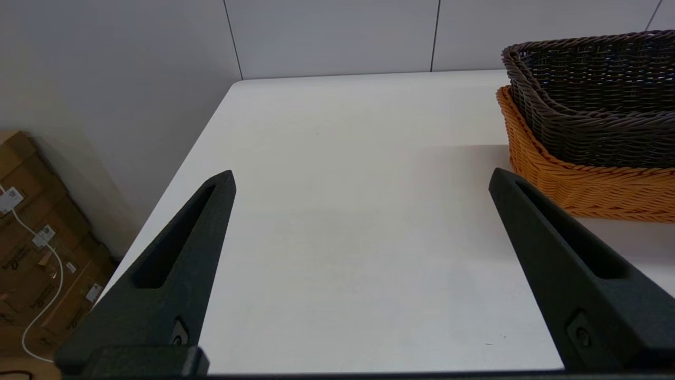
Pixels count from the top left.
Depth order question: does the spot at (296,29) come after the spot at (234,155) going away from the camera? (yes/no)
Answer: Yes
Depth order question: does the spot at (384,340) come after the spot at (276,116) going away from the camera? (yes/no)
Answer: No
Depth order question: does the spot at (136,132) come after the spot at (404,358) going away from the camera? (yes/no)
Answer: Yes
